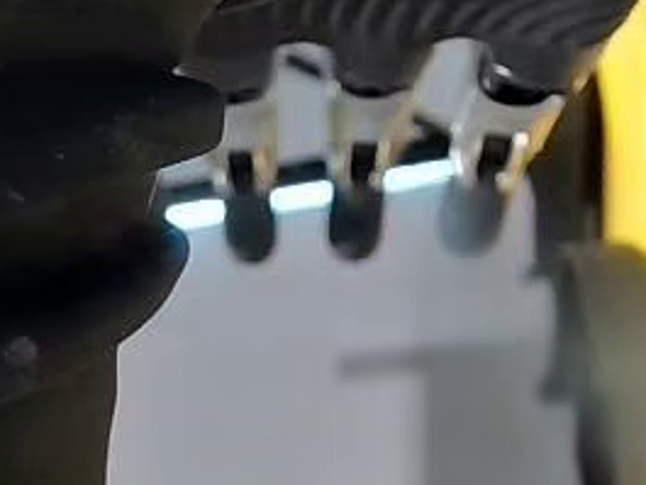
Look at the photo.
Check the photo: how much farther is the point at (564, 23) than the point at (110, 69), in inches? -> About 1.9 in.
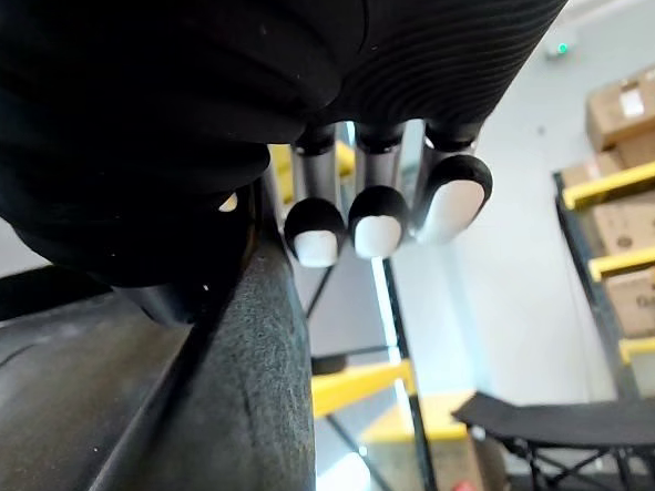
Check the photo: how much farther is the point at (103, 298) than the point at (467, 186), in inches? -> About 1.9 in.
